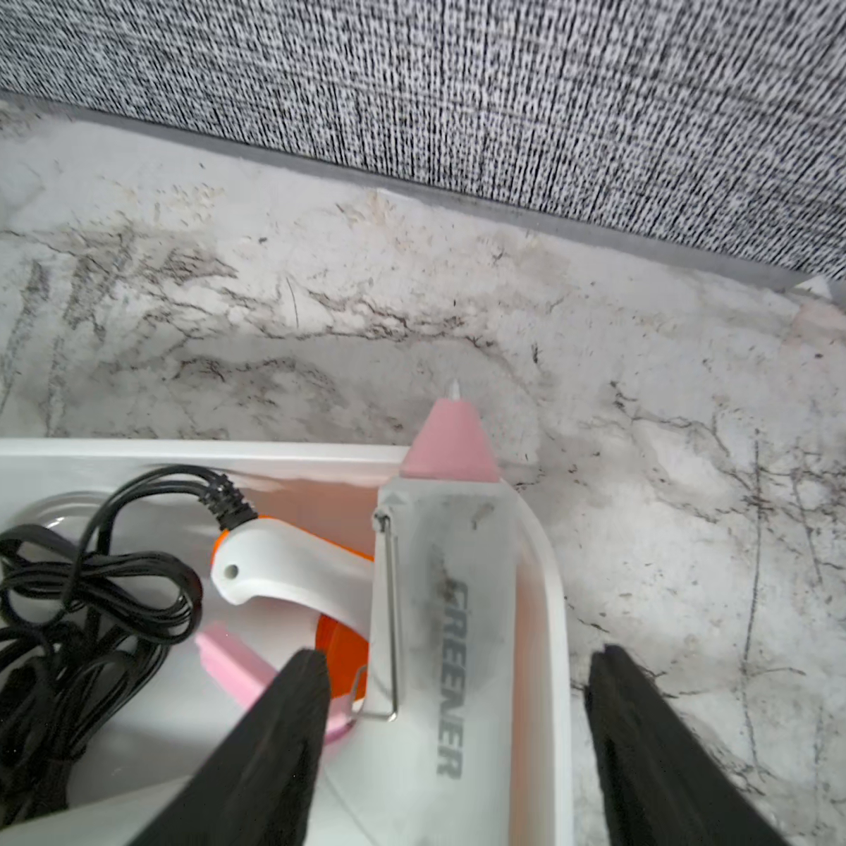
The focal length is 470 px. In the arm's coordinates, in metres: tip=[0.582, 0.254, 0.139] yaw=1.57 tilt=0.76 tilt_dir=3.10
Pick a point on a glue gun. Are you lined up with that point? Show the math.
Glue gun: at (443, 587)
Going straight down, the gripper lands at: (459, 657)
Offset right in the image ≈ -0.004 m
Offset up in the image ≈ 0.016 m
Image right, in the arm's axes = (cos(yaw), sin(yaw)) = (cos(1.57), sin(1.57)) = (0.001, 1.000)
Image up, in the arm's axes = (-sin(yaw), cos(yaw)) = (-1.000, 0.001)
Move = offset right × image right + offset up × image up = -0.004 × (0.001, 1.000) + 0.016 × (-1.000, 0.001) = (-0.016, -0.004) m
Target = tip + move = (0.582, 0.254) + (-0.016, -0.004) = (0.566, 0.250) m
Length of the move = √((-0.016)² + (-0.004)²) = 0.016 m
Lined up (within 0.02 m)? 0.016 < 0.02, so yes
